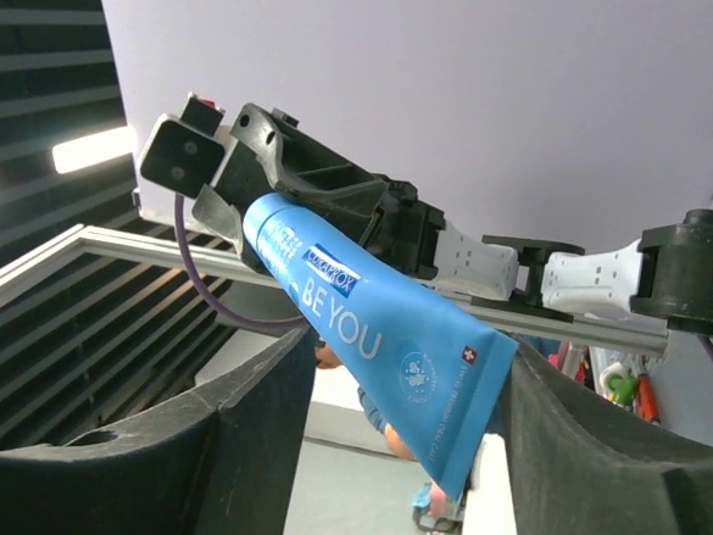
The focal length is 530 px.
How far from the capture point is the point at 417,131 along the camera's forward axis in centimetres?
70.1

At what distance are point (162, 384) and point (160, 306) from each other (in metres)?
0.559

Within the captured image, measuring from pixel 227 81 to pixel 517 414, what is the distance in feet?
2.467

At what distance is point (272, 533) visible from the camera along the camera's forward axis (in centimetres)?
11.3

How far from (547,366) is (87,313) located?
2998 millimetres

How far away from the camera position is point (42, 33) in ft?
7.494

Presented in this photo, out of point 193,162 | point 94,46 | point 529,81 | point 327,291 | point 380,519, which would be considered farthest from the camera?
point 380,519

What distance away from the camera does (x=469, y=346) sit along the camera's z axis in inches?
4.74

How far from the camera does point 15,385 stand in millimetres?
2409

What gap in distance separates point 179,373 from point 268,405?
12.336ft

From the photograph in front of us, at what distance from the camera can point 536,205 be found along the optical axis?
689 mm

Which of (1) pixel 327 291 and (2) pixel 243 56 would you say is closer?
(1) pixel 327 291

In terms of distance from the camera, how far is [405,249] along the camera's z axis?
1.456 feet

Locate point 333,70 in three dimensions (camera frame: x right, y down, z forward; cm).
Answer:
(-2.8, -25.9, 70.3)

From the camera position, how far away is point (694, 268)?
13.20 inches

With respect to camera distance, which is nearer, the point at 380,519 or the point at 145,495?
the point at 145,495

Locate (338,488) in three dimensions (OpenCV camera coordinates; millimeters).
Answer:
(-107, 1393, 3360)

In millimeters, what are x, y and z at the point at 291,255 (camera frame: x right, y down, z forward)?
(-21, -4, 184)

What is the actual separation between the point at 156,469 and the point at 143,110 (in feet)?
2.884

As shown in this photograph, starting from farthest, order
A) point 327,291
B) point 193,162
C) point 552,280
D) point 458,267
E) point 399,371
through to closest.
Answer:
point 552,280 → point 458,267 → point 193,162 → point 327,291 → point 399,371

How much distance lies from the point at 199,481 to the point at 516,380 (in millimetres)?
68

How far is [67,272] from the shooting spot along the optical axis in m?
2.574

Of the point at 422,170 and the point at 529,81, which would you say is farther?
the point at 422,170
